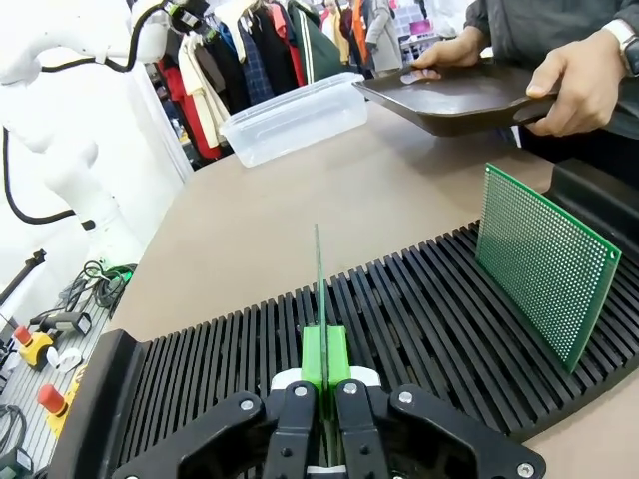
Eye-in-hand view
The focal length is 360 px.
### At what distance from the camera does point (478, 461) appear?
about 7.8 cm

### Camera distance of point (516, 375)?
about 16.6 cm

### Is point (129, 453) less than 10 cm from the camera? Answer yes or no.
no

### How far away from the viewer does point (493, 212) sit?
about 22.1 cm

### Depth of point (52, 201) from the viewer?
about 130.5 cm

### In this picture, how far from the camera is point (173, 380)?
about 25.0 cm

### how far point (52, 201) from point (493, 212)
about 172.6 cm

